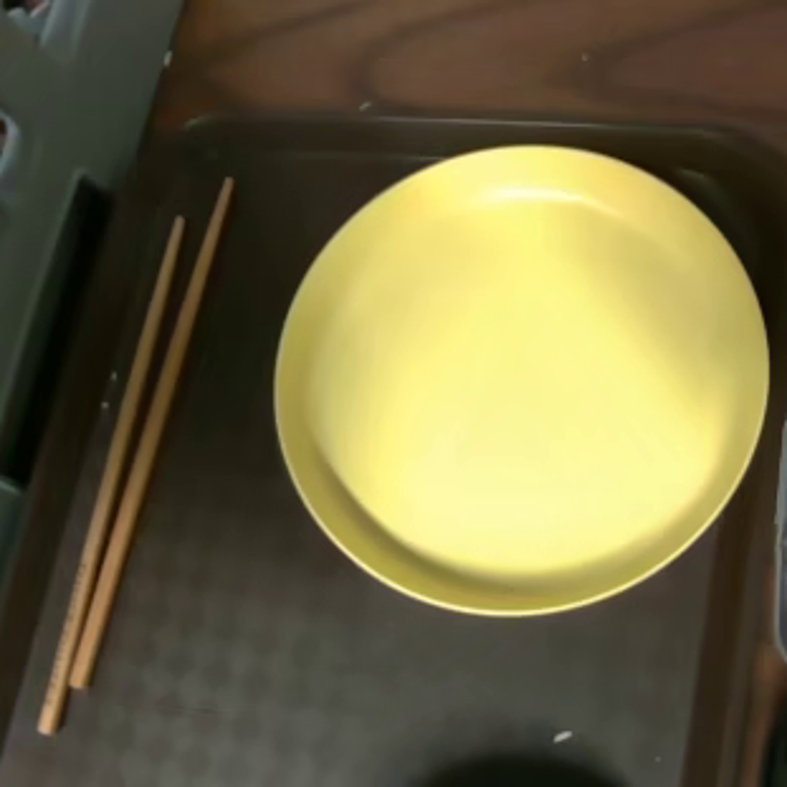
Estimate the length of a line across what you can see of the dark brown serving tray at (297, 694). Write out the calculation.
Real size ≈ 30.7 cm
Opposite edges: (34, 496), (770, 520)
Size in pixels = sqrt((770 - 34)^2 + (520 - 496)^2) = 736 px
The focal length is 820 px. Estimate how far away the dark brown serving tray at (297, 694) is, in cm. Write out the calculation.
Depth = focal length * real size / size in pixels = 820 * 30.7 / 736 = 34.2 cm
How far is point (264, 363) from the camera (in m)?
0.363
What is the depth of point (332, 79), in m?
0.392
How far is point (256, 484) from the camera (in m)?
0.351
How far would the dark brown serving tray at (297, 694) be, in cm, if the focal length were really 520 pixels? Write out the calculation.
Depth = focal length * real size / size in pixels = 520 * 30.7 / 736 = 21.7 cm
